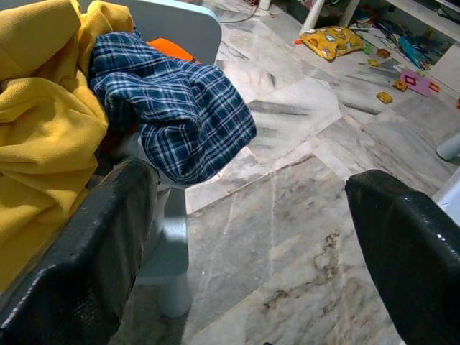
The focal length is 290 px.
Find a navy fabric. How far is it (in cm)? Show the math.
Location: (195, 121)
Edges: (96, 43), (233, 156)
Size in pixels = sqrt((233 - 96)^2 + (156 - 43)^2) = 178 px
Physical size: about 17.0 cm
Distance = focal length * physical size / size in pixels = 290 * 17.0 / 178 = 27.7 cm
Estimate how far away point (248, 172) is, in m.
1.048
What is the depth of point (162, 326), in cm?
72.9
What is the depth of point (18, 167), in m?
0.217
